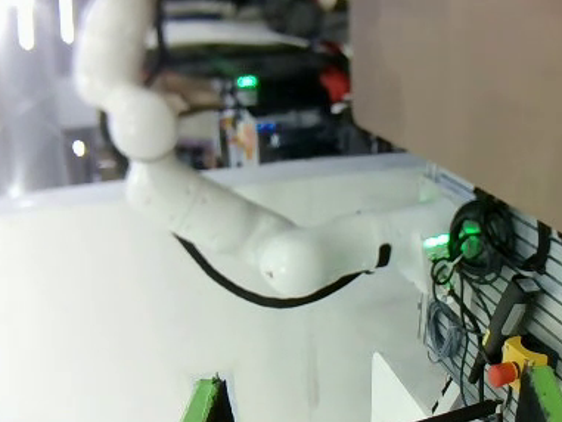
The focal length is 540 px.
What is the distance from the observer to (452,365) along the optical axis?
2.986 feet

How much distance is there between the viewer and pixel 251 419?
5.814ft

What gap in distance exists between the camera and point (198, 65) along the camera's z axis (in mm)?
1615

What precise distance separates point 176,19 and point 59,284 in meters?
0.902

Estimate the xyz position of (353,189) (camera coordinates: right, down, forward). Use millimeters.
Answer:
(214, -64, 1588)

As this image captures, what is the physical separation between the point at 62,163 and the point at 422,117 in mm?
1832

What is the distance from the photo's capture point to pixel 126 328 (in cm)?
162.0

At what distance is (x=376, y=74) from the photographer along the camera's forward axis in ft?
2.878

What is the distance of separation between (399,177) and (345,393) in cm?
77.8

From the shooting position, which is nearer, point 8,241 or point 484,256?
point 484,256

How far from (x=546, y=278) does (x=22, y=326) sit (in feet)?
5.031

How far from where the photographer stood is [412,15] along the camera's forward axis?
0.738 metres

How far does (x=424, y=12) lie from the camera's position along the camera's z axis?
70.3 centimetres

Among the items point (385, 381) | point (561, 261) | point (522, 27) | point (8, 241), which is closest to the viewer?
point (522, 27)

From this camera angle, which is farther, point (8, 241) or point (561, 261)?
point (8, 241)

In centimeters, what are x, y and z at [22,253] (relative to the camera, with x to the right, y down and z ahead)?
(-79.8, 12.4, 152.5)

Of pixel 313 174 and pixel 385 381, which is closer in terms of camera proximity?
pixel 385 381

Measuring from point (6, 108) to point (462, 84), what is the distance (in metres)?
2.008

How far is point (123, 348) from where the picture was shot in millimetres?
1638

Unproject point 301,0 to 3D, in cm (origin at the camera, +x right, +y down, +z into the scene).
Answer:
(4.9, -63.7, 154.8)

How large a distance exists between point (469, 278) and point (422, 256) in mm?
86

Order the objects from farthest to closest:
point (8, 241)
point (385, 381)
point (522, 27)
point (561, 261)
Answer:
point (8, 241) > point (385, 381) > point (561, 261) > point (522, 27)

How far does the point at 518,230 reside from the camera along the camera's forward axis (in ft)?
2.437
